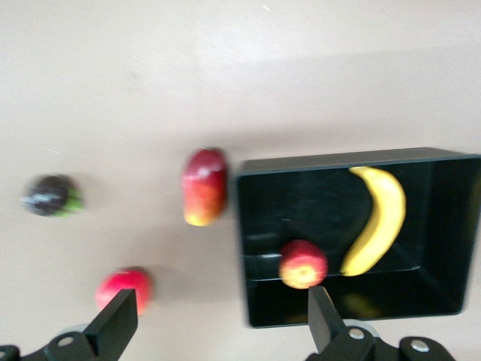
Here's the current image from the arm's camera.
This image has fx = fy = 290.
> Suppose the right side of the image were blacked out. Would the evenly red round fruit near (125, 278) be hidden?
no
> If a robot asked for the rightmost of the evenly red round fruit near (125, 278) and the banana picked the evenly red round fruit near (125, 278), did it make a mistake?
yes
> Scanning this image right to left, as in Arabic, would you reach the banana after or before the centre?
before
